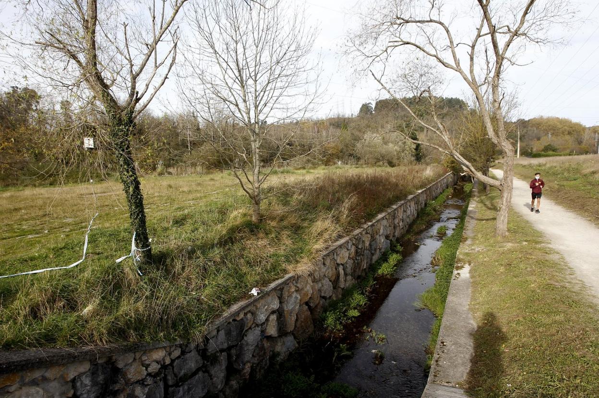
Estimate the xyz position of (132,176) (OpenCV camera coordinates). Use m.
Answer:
(-2.20, -0.29, 4.16)

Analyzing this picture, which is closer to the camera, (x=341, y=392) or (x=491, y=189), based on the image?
(x=341, y=392)

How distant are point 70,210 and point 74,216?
2.66 feet

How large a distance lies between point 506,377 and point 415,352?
6.95 ft

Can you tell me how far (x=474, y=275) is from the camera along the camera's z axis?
6.61 meters

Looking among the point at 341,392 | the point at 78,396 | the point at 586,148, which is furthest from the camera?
the point at 586,148

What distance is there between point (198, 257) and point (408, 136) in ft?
22.1

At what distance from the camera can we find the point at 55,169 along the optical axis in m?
4.11

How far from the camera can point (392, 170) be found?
20.5m

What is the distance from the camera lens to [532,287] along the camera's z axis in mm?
5223

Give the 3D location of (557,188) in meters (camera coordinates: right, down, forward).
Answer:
(13.21, -0.53, 16.27)

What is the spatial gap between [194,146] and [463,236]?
26.6 feet

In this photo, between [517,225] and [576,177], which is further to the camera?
[576,177]

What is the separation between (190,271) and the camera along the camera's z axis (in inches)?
185

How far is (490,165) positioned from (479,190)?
1.75 meters

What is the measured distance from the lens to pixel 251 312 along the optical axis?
463 cm

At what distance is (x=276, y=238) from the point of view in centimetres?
662

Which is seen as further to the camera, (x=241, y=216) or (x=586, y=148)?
(x=586, y=148)

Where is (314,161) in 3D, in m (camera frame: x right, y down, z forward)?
(0.33, -0.80, 6.82)

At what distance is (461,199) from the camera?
833 inches

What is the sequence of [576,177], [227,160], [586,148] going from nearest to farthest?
[227,160] → [576,177] → [586,148]

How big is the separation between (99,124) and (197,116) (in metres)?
2.04

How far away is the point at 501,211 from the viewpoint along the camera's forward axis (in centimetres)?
835
